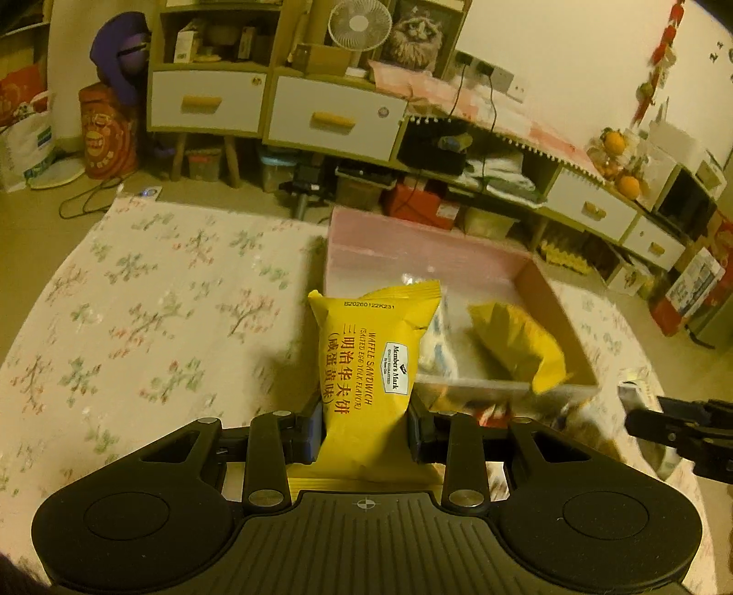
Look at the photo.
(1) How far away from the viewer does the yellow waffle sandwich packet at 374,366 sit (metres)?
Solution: 0.131 m from the camera.
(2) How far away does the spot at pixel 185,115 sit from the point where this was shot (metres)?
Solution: I'd say 0.764 m.
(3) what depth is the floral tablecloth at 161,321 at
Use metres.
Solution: Close to 0.245 m.
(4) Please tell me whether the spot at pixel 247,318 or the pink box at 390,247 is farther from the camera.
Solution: Farther: the pink box at 390,247
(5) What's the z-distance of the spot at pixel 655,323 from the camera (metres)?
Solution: Looks like 1.220 m.
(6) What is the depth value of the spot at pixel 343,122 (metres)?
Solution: Somewhere near 0.832 m.
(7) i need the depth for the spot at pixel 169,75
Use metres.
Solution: The depth is 0.660 m.
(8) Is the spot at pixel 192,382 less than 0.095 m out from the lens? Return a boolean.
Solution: False
